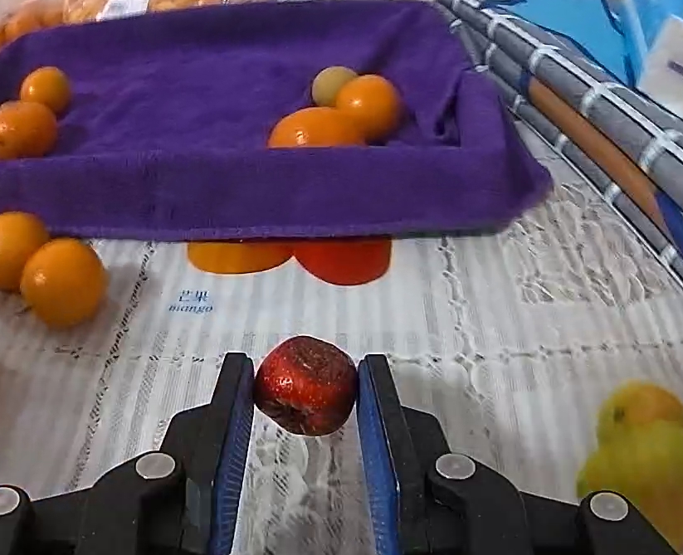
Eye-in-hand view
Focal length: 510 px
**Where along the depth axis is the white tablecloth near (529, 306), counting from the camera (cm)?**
18.3 centimeters.

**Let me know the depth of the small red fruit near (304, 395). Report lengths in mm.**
112 millimeters.

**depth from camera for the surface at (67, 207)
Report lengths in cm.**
19.6 centimeters.

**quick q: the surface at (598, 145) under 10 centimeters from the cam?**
Nope.

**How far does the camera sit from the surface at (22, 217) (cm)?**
18.0 centimeters.

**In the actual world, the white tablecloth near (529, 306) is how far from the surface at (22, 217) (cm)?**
20.4 centimeters.

